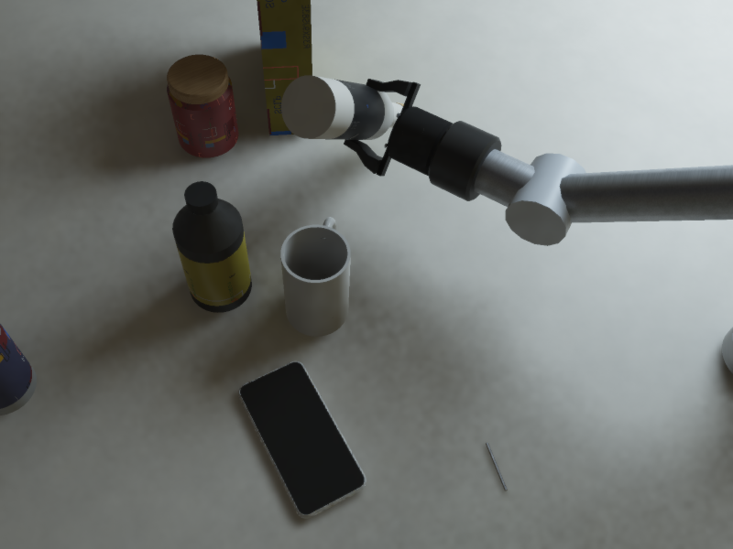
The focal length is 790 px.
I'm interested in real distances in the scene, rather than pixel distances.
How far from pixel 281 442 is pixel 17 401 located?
0.266 m

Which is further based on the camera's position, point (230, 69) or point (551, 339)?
point (230, 69)

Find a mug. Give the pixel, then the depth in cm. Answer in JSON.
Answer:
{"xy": [316, 262], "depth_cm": 84.8}

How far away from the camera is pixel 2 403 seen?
0.773 meters

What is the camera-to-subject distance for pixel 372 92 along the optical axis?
2.734 feet

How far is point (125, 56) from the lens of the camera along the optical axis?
1067 millimetres

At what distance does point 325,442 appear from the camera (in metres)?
0.782

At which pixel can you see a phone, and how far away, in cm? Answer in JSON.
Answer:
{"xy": [301, 439], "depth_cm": 78.2}

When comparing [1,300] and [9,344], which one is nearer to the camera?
[9,344]

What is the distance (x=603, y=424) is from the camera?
32.00 inches

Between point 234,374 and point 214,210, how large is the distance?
181mm

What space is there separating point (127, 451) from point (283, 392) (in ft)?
0.532

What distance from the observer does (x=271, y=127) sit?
0.989 metres

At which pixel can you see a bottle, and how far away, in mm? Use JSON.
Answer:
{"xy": [336, 110], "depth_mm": 749}

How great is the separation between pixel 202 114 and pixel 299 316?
0.883 ft

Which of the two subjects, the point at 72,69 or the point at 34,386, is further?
the point at 72,69

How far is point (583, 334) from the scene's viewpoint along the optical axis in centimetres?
86.8

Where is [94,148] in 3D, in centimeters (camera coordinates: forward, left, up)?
(97.9, 33.7, 15.6)

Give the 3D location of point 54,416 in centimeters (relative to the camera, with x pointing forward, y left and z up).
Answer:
(79.3, 31.3, -14.3)

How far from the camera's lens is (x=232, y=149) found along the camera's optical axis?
98.8 centimetres
